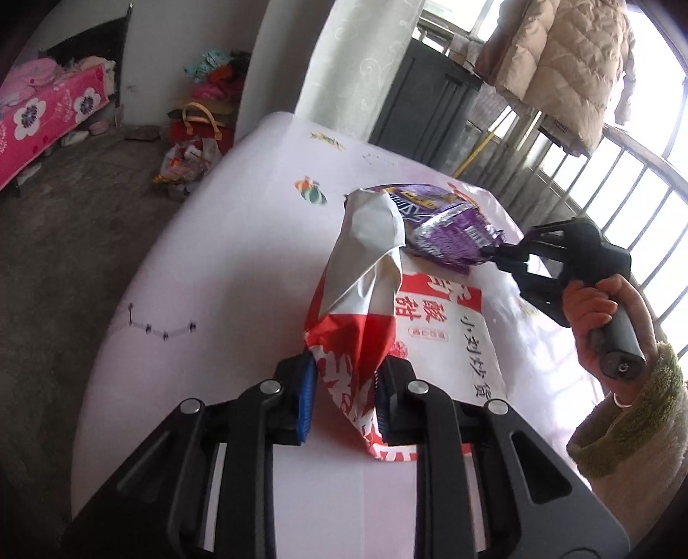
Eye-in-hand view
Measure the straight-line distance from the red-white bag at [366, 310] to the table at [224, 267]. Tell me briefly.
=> It comes to 0.117 metres.
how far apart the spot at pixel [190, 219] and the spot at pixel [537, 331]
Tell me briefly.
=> ~0.386 metres
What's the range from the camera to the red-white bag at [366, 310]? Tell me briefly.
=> 0.100 metres or so.
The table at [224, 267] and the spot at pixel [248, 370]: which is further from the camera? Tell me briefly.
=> My answer is the table at [224, 267].
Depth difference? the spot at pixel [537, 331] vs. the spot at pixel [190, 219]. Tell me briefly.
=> It's 0.066 metres farther away.
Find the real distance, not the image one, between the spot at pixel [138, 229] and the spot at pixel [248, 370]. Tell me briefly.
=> approx 0.910 metres
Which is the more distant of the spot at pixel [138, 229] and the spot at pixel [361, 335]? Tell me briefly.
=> Farther: the spot at pixel [138, 229]
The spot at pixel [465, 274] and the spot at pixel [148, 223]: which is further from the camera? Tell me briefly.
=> It's the spot at pixel [148, 223].
